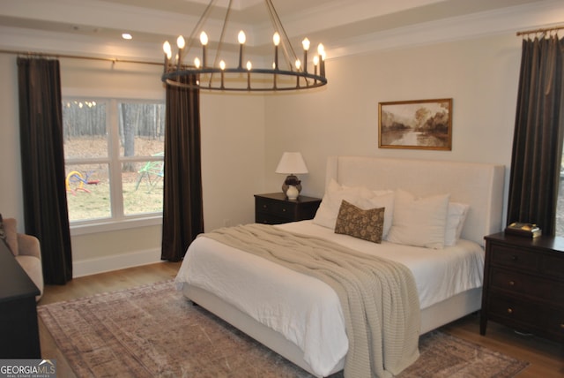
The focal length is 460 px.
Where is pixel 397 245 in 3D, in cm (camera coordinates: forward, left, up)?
(381, -94, -47)

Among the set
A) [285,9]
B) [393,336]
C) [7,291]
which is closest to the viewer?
[7,291]

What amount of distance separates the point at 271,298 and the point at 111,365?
3.94 ft

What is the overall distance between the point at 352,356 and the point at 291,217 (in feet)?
8.70

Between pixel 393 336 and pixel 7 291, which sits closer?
pixel 7 291

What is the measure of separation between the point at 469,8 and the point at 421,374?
2866 mm

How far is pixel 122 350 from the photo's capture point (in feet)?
11.1

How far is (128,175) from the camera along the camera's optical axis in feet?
17.9

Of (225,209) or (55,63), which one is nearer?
(55,63)

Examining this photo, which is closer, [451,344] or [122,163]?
[451,344]

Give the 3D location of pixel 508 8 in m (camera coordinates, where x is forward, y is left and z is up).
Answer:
(3.74, -1.83, 1.45)

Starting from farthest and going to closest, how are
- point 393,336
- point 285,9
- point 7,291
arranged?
point 285,9, point 393,336, point 7,291

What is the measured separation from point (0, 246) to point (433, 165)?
345cm

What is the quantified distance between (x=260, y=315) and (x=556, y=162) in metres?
2.50

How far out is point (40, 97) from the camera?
181 inches

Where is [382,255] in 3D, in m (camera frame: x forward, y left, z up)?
(3.48, -0.75, -0.50)

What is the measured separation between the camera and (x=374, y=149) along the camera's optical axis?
495 centimetres

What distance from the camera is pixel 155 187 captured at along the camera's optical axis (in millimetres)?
5684

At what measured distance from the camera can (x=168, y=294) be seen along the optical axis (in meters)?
4.51

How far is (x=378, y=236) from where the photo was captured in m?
3.91

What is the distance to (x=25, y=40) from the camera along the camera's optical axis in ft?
14.9

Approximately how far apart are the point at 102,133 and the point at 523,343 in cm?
457

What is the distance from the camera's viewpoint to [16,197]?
15.2 feet
